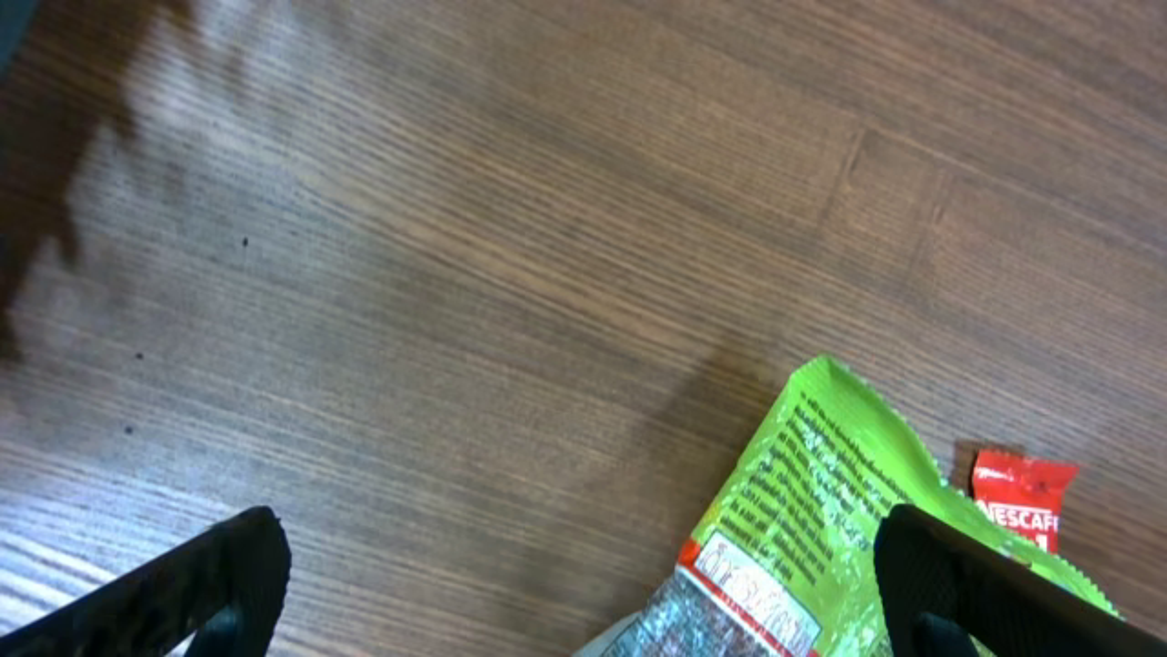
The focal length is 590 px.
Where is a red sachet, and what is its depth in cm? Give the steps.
Position in the image: (1018, 482)
Edges: (973, 486), (1059, 508)
Apparent size = √((1059 − 973)² + (508 − 486)²) = 89 px
Actual size ≈ 3.1 cm
Depth = focal length × actual size ÷ apparent size = 590 × 3.1 ÷ 89 = 20.6 cm
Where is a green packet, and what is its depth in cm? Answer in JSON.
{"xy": [772, 590], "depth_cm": 16.6}
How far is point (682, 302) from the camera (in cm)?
19.3
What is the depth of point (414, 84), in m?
0.182
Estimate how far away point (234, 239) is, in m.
0.176
